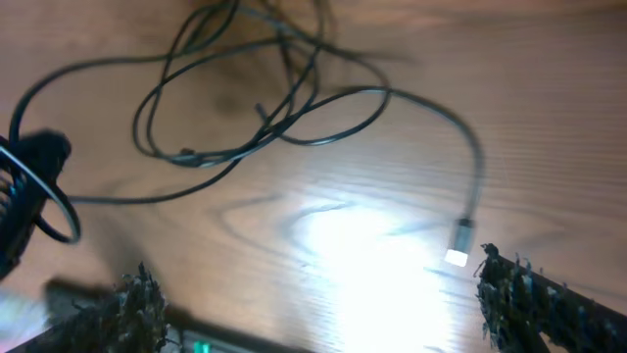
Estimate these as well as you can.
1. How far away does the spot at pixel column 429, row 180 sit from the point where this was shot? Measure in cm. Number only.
31.0
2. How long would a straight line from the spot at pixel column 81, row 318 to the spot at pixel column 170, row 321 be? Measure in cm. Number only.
47.6
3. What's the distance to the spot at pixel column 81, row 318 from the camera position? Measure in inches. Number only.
2.6
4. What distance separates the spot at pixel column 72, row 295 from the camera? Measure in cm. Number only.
52.3
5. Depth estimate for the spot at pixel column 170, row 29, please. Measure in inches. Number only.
15.1
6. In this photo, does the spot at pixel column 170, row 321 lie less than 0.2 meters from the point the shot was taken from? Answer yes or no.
no
